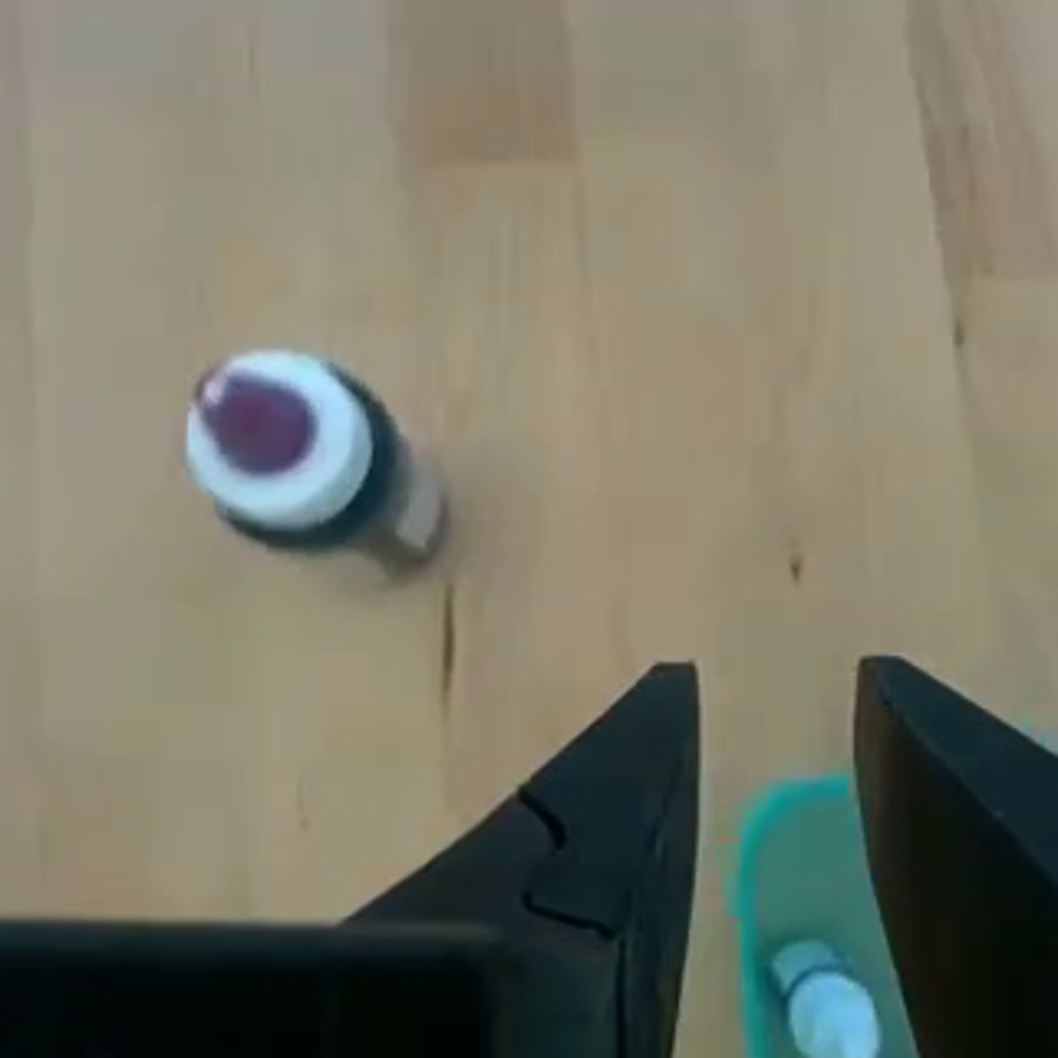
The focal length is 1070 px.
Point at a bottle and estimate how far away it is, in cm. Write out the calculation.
Position in the image: (311, 472)
Edge pixels: (299, 551), (338, 367)
Apparent size = √((338 − 299)² + (551 − 367)²) = 188 px
True size ≈ 3.2 cm
Distance from the camera = focal length × true size / apparent size = 1070 × 3.2 / 188 = 18.2 cm
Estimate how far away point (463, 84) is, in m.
0.28
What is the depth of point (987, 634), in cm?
27.0
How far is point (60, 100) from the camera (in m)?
0.27
